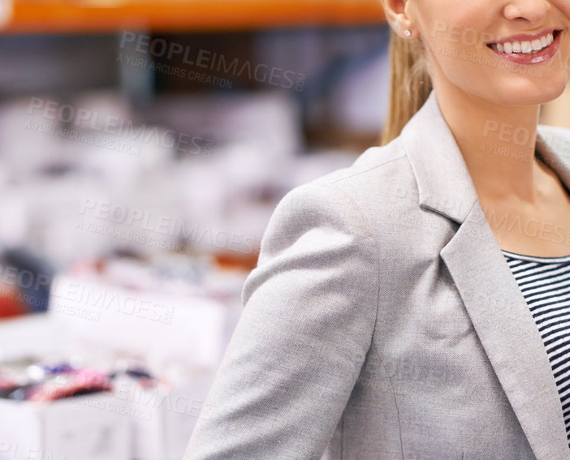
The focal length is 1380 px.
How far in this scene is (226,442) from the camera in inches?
43.4

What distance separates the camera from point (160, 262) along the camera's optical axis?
2.66m

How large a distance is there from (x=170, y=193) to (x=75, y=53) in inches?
31.7

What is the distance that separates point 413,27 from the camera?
130 centimetres

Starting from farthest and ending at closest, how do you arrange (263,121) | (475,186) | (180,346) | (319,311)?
(263,121), (180,346), (475,186), (319,311)

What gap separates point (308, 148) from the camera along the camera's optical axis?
14.9ft

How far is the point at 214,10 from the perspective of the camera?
366 cm

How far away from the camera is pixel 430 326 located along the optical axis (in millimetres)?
1152

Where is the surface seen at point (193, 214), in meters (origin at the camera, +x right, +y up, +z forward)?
(-0.25, 0.04, 3.80)

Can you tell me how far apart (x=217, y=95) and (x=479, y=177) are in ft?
10.0

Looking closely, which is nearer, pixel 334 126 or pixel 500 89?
pixel 500 89

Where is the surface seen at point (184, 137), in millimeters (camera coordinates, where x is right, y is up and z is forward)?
(-292, 272, 4123)

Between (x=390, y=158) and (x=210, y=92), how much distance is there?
3.42 m

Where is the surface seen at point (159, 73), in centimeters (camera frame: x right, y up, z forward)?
(-41, 52, 466)

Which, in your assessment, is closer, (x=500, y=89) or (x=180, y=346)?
(x=500, y=89)

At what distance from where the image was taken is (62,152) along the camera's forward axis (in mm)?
3657

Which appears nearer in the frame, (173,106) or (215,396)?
(215,396)

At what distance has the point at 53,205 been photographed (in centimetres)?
345

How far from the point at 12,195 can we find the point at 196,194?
23.5 inches

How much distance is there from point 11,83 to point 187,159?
21.6 inches

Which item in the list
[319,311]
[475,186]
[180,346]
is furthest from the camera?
[180,346]

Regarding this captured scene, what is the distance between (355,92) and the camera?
178 inches

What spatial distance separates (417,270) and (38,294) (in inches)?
89.4
